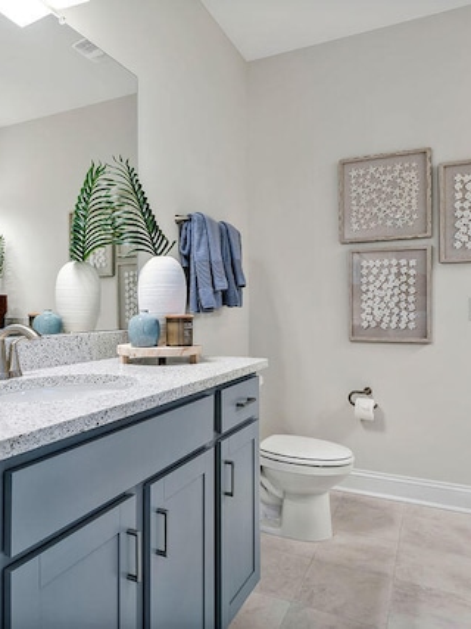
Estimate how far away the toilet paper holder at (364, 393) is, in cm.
262.5
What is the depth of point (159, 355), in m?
1.553
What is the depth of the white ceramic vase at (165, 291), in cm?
175.1
